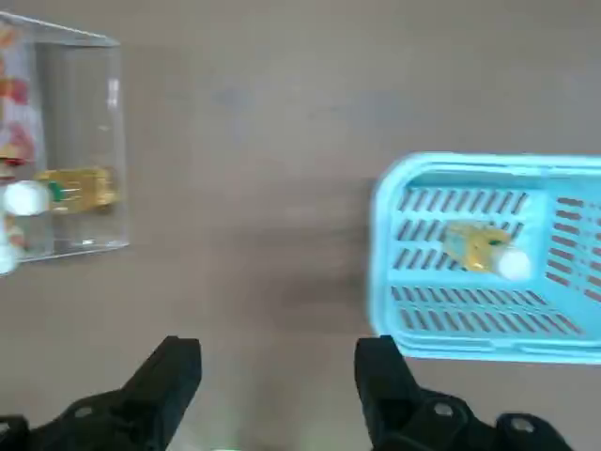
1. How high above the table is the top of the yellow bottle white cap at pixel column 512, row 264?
16.3 cm.
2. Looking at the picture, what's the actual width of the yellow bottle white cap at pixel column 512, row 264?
4.2 cm.
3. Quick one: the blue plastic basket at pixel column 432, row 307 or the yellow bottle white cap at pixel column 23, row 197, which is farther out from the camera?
The blue plastic basket.
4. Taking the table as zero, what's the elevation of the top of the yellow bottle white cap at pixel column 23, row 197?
16.4 cm.
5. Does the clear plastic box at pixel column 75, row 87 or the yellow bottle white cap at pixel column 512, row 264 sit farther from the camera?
The clear plastic box.
